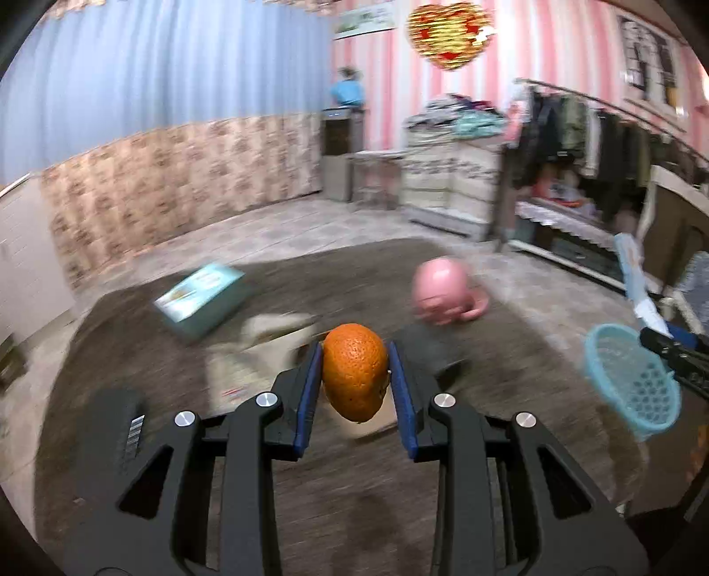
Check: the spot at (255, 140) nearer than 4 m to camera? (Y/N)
Y.
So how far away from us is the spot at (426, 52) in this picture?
Roughly 1.86 m.
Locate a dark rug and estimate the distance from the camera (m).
(336, 479), 0.19 m
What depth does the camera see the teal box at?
Looks like 0.33 m.
